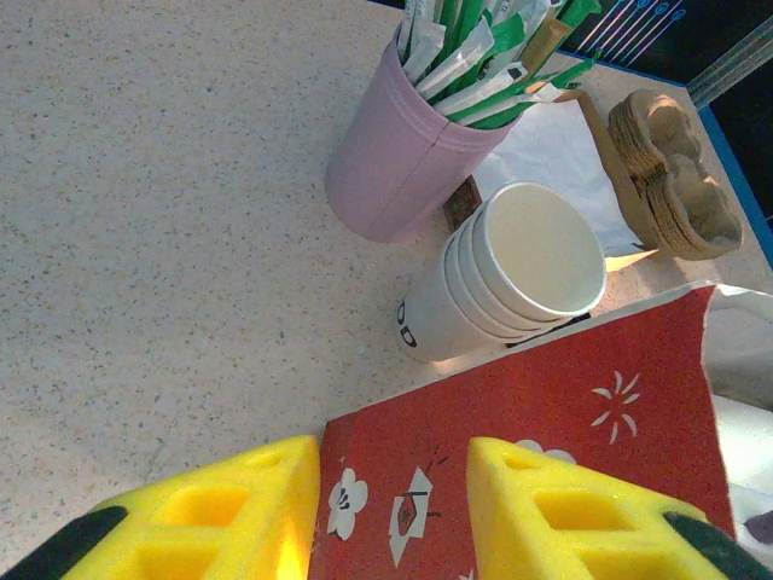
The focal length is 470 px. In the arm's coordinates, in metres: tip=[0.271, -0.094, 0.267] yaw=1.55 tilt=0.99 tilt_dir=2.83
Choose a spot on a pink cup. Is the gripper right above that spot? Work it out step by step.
Pink cup: pixel (401, 160)
Where the gripper would land: (235, 497)
Offset right in the image ≈ 0.069 m
Offset up in the image ≈ 0.215 m
Image right, in the arm's axes = (cos(yaw), sin(yaw)) = (cos(1.55), sin(1.55)) = (0.021, 1.000)
Image up, in the arm's axes = (-sin(yaw), cos(yaw)) = (-1.000, 0.021)
Move = offset right × image right + offset up × image up = 0.069 × (0.021, 1.000) + 0.215 × (-1.000, 0.021) = (-0.214, 0.074) m
Goal = tip + move = (0.271, -0.094) + (-0.214, 0.074) = (0.057, -0.020) m
Length of the move = √((-0.214)² + 0.074²) = 0.226 m
Lined up (within 0.02 m)? 0.226 ≥ 0.02, so no
